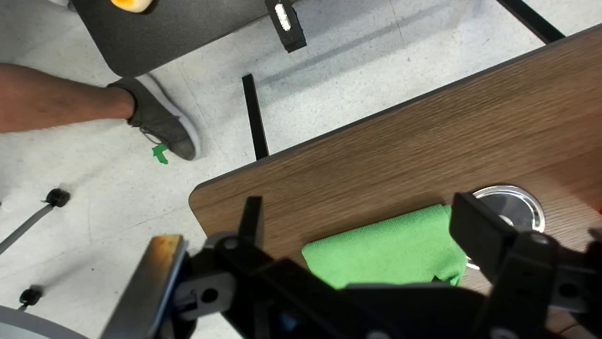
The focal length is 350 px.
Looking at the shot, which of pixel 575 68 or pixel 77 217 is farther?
pixel 77 217

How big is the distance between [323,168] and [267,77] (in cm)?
71.7

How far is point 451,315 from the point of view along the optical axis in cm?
8.6

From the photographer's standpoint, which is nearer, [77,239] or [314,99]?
[314,99]

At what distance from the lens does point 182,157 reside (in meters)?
1.071

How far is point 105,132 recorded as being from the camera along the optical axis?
1062mm

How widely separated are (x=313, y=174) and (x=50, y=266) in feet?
4.305

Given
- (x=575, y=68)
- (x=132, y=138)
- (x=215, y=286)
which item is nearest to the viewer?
(x=215, y=286)

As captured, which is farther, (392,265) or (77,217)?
(77,217)

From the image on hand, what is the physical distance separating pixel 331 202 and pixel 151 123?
2.606 ft

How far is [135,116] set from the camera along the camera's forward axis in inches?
38.11

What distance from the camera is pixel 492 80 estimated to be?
31.0 centimetres

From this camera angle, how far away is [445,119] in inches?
12.72

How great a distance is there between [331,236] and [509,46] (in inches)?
34.94

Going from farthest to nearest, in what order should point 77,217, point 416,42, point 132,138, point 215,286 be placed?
point 77,217 → point 132,138 → point 416,42 → point 215,286

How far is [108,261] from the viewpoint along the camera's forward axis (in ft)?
4.023

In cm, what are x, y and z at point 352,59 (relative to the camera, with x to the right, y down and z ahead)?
(14.4, -31.0, 97.5)

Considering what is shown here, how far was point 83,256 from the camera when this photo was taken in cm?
121.8

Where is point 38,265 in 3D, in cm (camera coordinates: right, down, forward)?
(-93.3, 33.9, 123.0)

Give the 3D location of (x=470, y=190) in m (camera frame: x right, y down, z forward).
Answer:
(0.169, 0.021, 0.346)

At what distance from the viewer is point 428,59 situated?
3.168ft

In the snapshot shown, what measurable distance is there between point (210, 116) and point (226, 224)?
73.5 centimetres

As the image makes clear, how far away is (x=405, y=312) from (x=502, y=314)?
0.84 inches
